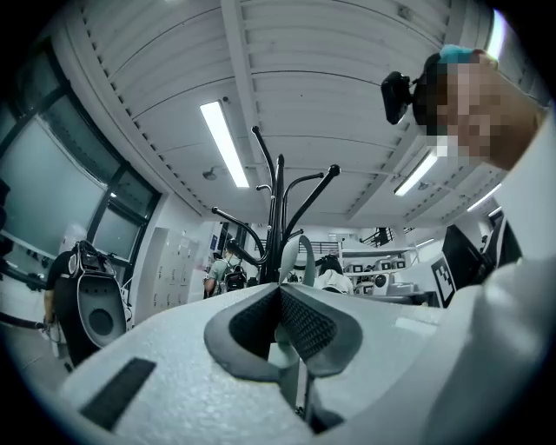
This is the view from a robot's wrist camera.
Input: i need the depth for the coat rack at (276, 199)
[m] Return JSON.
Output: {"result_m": 0.37}
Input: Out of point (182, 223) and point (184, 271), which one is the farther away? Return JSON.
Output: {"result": "point (182, 223)"}
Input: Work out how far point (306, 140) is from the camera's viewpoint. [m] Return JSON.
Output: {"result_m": 1.56}
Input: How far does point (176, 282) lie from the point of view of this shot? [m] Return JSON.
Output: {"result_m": 1.95}
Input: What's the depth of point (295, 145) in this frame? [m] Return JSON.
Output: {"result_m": 1.64}
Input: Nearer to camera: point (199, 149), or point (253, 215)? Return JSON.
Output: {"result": "point (199, 149)"}
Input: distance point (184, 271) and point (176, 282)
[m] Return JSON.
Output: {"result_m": 0.28}
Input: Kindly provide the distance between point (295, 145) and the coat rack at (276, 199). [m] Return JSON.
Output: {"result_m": 1.62}
